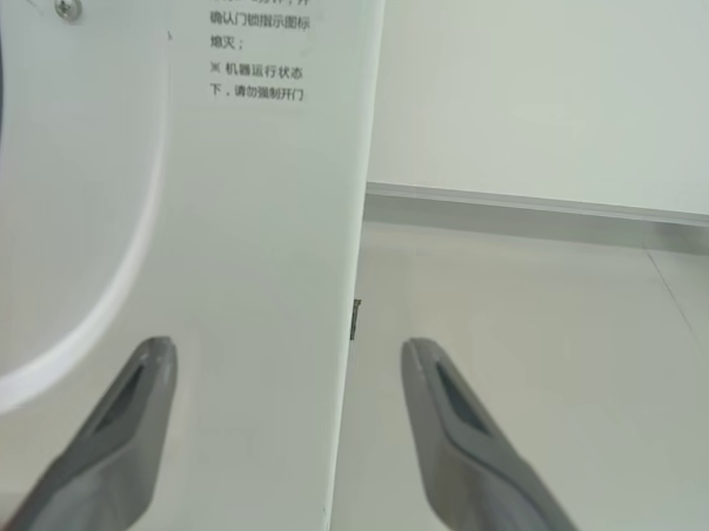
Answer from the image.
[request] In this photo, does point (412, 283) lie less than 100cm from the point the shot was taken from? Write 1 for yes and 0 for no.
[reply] 1
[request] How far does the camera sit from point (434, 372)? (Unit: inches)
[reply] 3.7in
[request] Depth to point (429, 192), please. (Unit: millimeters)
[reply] 876mm
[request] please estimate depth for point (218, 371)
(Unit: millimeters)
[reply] 237mm
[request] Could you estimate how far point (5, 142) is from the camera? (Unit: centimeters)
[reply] 19.6cm
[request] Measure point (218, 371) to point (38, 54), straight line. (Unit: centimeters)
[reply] 13.6cm
